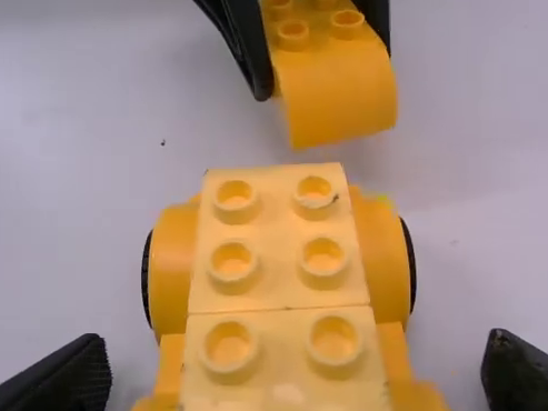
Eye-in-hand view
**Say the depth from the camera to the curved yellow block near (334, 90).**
About 11.7 cm

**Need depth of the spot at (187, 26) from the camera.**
About 23.4 cm

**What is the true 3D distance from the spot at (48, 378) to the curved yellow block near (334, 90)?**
About 9.2 cm

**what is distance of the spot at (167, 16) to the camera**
About 24.4 cm

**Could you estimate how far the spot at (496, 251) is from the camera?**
About 12.7 cm

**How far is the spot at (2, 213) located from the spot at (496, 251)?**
About 15.7 cm

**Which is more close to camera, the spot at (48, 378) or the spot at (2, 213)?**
The spot at (48, 378)

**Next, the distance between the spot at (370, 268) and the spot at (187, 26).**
About 19.4 cm

